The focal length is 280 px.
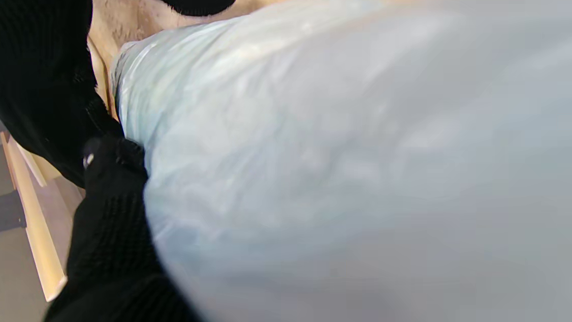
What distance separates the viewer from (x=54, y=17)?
10.9 centimetres

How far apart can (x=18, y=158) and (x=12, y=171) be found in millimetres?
44

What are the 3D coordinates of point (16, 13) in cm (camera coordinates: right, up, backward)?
(-10.0, 5.4, -10.5)

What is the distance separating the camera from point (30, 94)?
0.113 m

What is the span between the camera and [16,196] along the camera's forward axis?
0.539 metres

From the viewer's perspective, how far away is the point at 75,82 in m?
0.119

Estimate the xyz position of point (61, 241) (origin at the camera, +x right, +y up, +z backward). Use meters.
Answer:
(-0.384, -0.139, -0.469)

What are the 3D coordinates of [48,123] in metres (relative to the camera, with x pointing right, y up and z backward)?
(-0.098, 0.015, -0.116)

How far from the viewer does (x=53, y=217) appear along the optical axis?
0.509m

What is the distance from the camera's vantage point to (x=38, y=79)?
113 millimetres

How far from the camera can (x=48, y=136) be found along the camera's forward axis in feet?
0.382

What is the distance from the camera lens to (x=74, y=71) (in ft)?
0.389

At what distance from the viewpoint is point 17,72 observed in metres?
0.109
